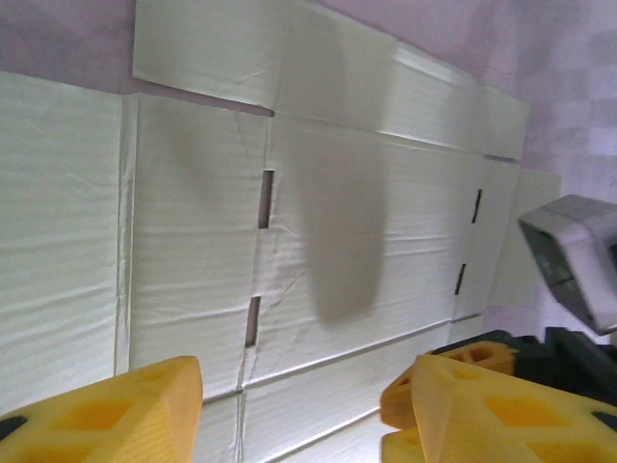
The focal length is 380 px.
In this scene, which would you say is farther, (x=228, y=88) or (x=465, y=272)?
(x=465, y=272)

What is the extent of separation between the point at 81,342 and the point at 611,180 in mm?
480

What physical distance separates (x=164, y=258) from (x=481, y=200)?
7.39 inches

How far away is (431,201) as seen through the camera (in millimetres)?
193

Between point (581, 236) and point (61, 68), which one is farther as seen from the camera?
point (581, 236)

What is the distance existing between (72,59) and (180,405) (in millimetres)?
83

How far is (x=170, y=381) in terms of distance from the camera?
76 millimetres

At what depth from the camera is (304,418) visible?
17.0 centimetres

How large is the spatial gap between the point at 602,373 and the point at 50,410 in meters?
0.170

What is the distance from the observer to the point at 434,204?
0.642 feet

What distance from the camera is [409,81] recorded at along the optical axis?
6.41 inches

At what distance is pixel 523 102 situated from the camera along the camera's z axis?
0.232 m

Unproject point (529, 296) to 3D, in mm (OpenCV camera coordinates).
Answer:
(190, 53, 314)

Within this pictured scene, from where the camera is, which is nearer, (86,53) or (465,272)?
(86,53)

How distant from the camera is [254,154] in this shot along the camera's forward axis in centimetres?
12.4

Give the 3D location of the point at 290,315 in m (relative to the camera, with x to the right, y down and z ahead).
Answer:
(-0.005, 0.033, 0.151)

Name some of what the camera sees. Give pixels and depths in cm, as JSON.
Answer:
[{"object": "sheet", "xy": [366, 193], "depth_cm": 16.2}]

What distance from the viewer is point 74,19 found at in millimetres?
87
